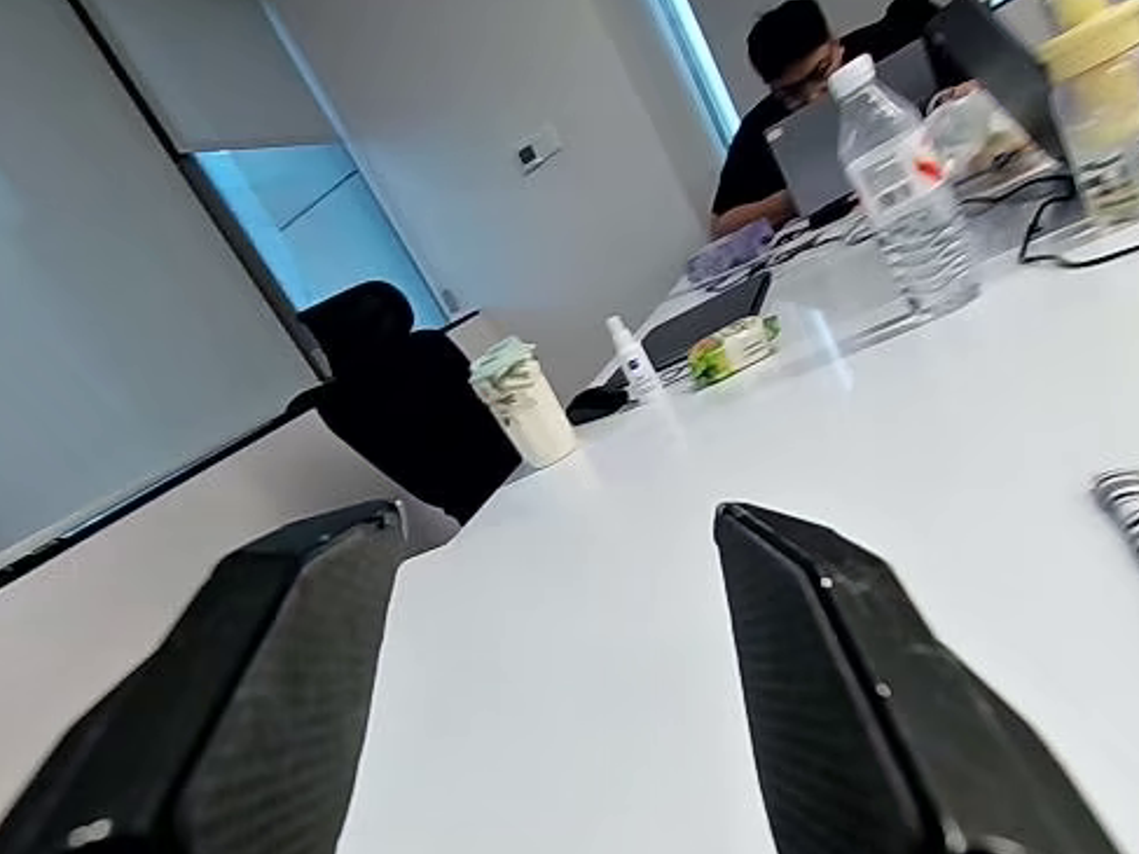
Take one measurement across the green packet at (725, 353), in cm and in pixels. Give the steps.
Actual size ≈ 11.5 cm
Edge pixels: (688, 372), (778, 327)
Size in the image = √((778 - 688)² + (372 - 327)²) = 101 px
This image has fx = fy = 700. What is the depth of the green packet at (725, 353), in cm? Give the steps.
Distance from the camera = focal length · actual size / size in the image = 700 · 11.5 / 101 = 79.7 cm
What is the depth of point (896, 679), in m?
0.060
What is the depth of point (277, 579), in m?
0.070
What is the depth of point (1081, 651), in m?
0.257
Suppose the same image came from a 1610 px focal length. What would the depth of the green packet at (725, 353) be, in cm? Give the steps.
Distance from the camera = focal length · actual size / size in the image = 1610 · 11.5 / 101 = 183.3 cm
